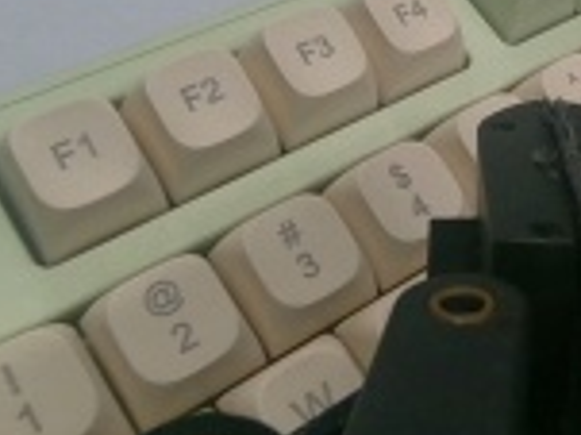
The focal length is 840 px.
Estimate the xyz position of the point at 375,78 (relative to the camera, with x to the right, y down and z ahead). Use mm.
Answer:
(14, -22, 135)

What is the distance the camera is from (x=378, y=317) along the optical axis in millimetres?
117

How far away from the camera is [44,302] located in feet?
0.389

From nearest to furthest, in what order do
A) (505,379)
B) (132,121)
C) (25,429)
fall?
(505,379), (25,429), (132,121)

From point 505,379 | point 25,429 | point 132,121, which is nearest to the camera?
point 505,379

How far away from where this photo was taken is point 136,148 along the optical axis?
12.0 cm

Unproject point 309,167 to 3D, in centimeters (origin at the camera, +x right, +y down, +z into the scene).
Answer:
(0.3, -0.8, 13.0)

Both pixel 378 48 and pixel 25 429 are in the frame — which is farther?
pixel 378 48

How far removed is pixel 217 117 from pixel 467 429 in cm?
7.6

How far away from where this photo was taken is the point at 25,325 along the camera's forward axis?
0.117m

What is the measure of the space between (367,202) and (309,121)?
0.058 feet

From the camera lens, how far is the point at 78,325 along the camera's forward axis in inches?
4.71

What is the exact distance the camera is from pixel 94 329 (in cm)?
11.3

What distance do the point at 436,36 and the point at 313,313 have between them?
51 millimetres

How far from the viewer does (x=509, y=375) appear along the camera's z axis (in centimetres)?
6.1

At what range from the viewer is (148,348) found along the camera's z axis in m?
0.109

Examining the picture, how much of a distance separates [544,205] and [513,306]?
0.013 meters

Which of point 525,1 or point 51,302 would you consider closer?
point 51,302

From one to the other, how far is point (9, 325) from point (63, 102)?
0.100 ft

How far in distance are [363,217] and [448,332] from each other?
0.054m

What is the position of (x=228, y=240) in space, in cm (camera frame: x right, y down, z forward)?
(-0.8, 0.3, 11.8)

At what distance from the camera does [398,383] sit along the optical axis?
0.206 feet

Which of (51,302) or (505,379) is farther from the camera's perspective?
(51,302)
